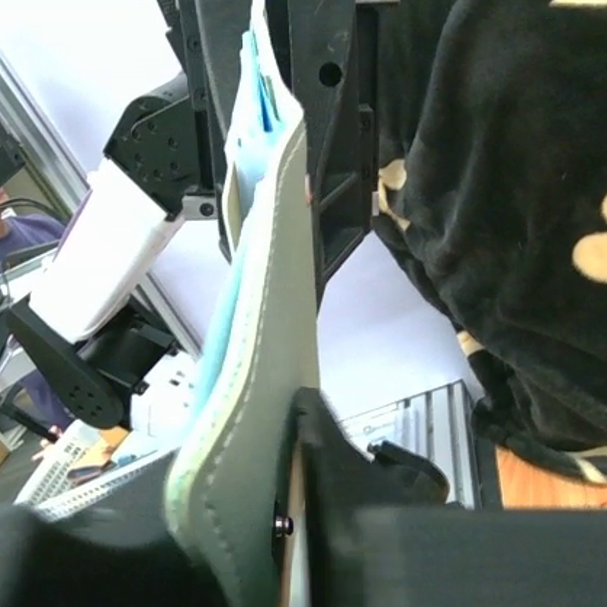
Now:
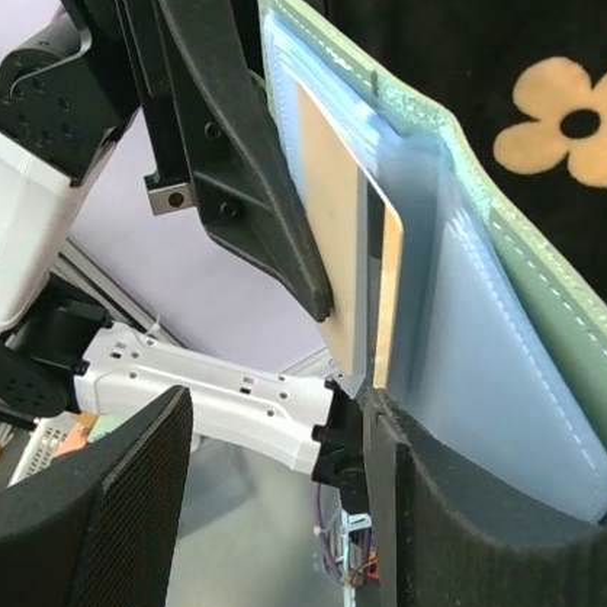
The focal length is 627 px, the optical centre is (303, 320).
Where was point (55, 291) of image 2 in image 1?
[131, 312]
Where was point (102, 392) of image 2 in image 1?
[155, 415]
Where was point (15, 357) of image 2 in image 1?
[83, 367]
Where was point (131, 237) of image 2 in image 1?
[199, 271]
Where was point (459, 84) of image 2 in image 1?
[552, 186]
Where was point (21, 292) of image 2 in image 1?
[102, 308]
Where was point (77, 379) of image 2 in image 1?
[135, 398]
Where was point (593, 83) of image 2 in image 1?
out of view
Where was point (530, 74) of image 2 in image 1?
out of view
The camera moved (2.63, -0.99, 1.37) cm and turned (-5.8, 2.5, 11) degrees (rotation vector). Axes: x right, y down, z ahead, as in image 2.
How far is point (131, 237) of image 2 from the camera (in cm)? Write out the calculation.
In image 1: (199, 271)
Lens distortion: small
Without the rotation = (199, 271) rotated by (5.8, -2.5, -11) degrees = (156, 230)
Shift in x = 156 - 131 = 25 px
Pixels from centre = 156 - 303 = -147 px
Depth = (focal length * move right - pixels from centre * move ahead) / shift = (627 * 2.63 - (-147) * 1.37) / 25 = (1649.01 - (-201.39)) / 25 = 1850.4 / 25 = 74.0 cm
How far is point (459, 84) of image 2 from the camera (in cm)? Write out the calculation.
In image 1: (552, 186)
Lens distortion: small
Without the rotation = (552, 186) rotated by (5.8, -2.5, -11) degrees = (492, 77)
Shift in x = 492 - 459 = 33 px
Pixels from centre = 492 - 303 = 189 px
Depth = (focal length * move right - pixels from centre * move ahead) / shift = (627 * 2.63 - 189 * 1.37) / 33 = (1649.01 - 258.93) / 33 = 1390.08 / 33 = 42.1 cm
